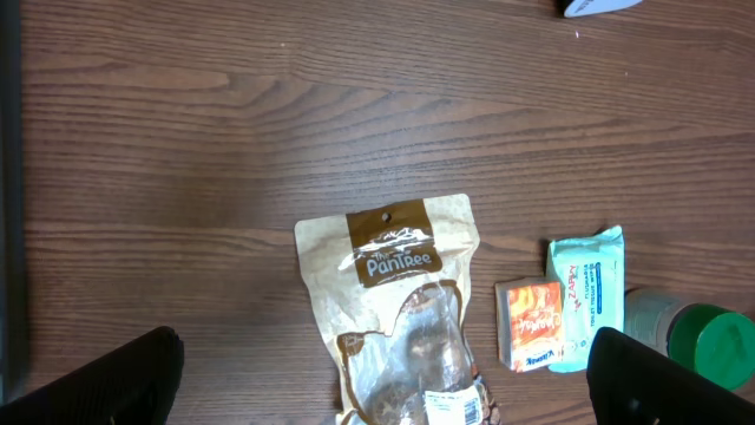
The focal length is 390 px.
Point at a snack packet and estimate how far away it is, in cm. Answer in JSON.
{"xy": [383, 255], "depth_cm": 31.0}
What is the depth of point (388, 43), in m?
0.325
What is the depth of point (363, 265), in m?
0.306
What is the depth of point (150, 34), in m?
0.289
